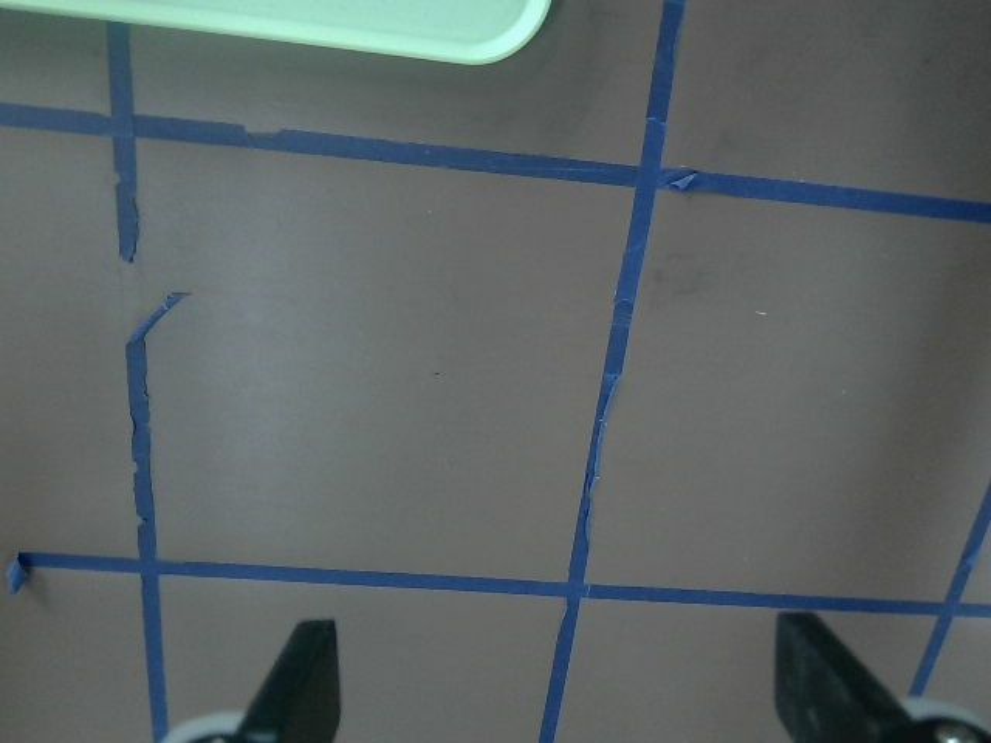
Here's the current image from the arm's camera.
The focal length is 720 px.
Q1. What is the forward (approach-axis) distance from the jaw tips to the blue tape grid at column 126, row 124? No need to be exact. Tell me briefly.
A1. About 180 mm, forward only.

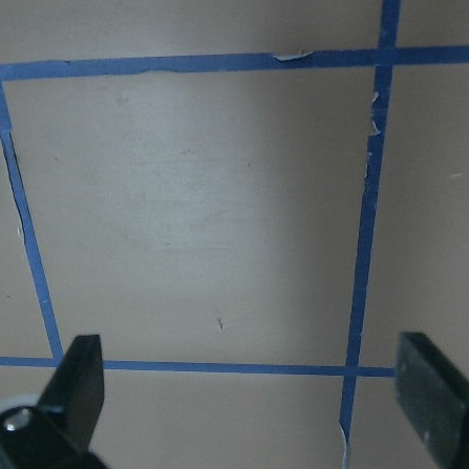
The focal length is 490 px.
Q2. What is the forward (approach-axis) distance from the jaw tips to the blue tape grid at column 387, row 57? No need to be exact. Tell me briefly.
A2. About 148 mm, forward only.

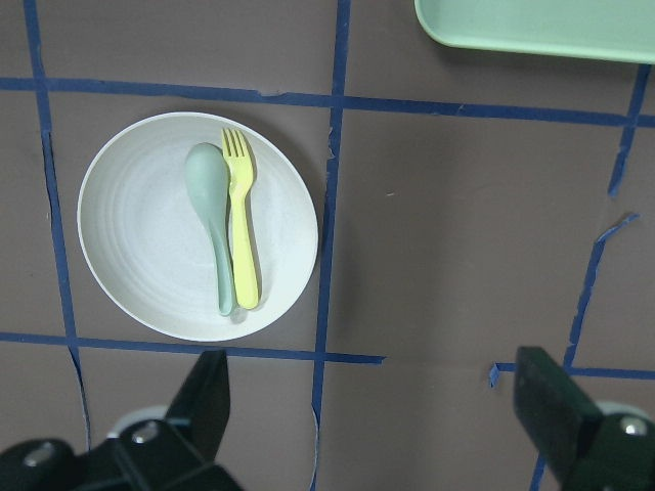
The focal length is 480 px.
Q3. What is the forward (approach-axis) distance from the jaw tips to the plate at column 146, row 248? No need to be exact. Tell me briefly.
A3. About 261 mm, forward only.

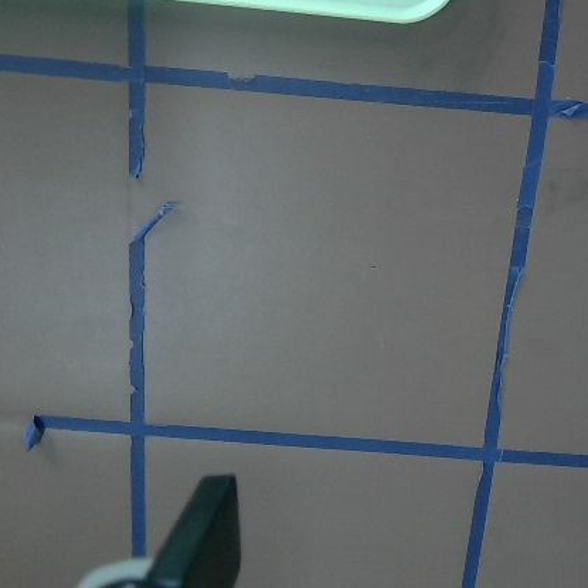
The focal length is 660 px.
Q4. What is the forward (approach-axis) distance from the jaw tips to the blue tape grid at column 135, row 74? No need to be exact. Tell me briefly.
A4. About 245 mm, forward only.

